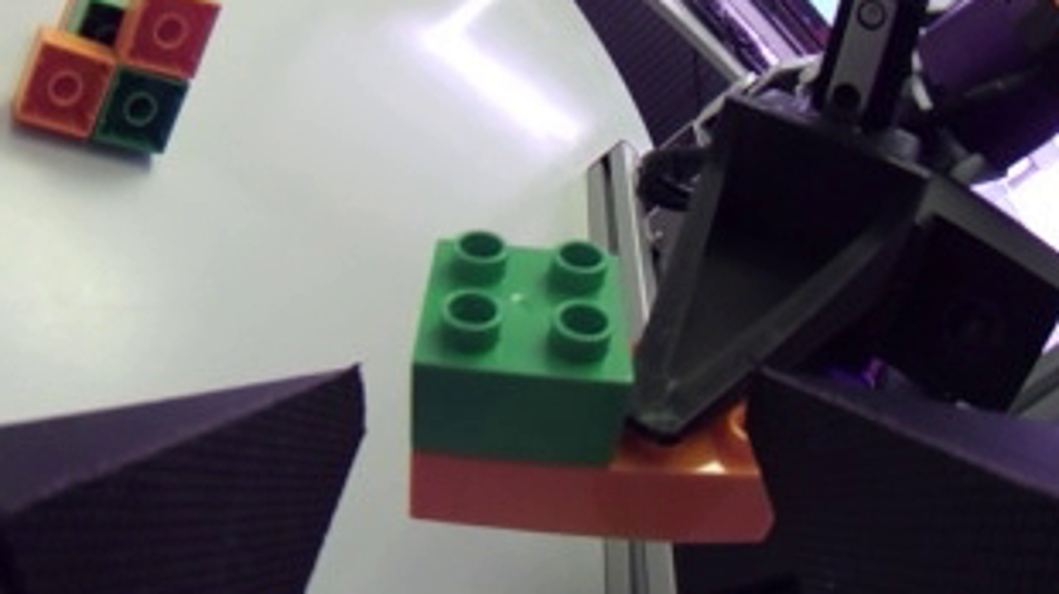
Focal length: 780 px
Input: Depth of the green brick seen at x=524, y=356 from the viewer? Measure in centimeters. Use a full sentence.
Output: Measured from the camera, the green brick seen at x=524, y=356 is 10.9 centimeters away.
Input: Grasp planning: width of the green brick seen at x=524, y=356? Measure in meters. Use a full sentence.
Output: A grasp on the green brick seen at x=524, y=356 requires a jaw opening of about 0.031 meters.
